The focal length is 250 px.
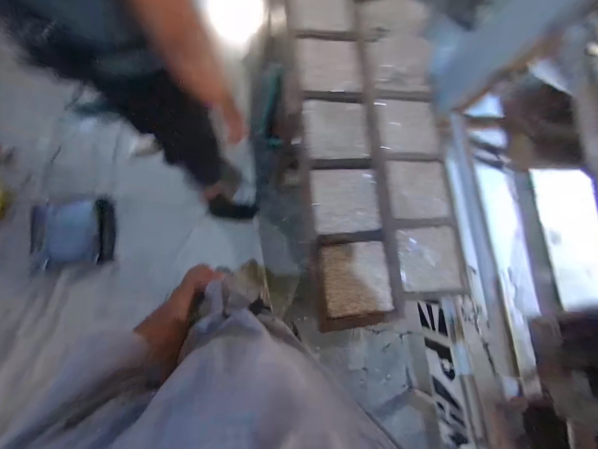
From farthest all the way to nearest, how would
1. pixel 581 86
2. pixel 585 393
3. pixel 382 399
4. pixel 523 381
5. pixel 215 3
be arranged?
pixel 215 3, pixel 382 399, pixel 523 381, pixel 581 86, pixel 585 393

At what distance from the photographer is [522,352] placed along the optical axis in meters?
0.759

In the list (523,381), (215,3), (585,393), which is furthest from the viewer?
(215,3)

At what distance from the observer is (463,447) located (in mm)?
953

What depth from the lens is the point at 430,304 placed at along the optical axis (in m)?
1.062

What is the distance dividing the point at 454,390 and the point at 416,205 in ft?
2.579

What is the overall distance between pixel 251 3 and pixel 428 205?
1.888 meters

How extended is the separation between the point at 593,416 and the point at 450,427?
0.642m

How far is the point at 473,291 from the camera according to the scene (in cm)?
86.3

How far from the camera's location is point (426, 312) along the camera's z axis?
1.082 m

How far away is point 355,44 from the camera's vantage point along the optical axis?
71.4 cm

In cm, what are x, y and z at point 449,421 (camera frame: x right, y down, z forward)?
(60.1, 78.1, 100.7)

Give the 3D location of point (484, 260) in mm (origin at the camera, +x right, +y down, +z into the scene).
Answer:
(609, 118, 831)

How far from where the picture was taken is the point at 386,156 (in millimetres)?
707

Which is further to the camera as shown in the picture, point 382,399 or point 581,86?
point 382,399

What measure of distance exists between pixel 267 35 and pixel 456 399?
181.3 centimetres

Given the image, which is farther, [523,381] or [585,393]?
[523,381]

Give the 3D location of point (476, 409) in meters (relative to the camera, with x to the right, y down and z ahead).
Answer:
(0.627, 0.649, 0.896)

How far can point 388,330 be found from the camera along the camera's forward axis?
4.574 feet

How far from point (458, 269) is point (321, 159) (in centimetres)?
48.2

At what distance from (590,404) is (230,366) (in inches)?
30.27

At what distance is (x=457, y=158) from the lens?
2.980ft

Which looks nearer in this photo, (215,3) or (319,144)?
(319,144)
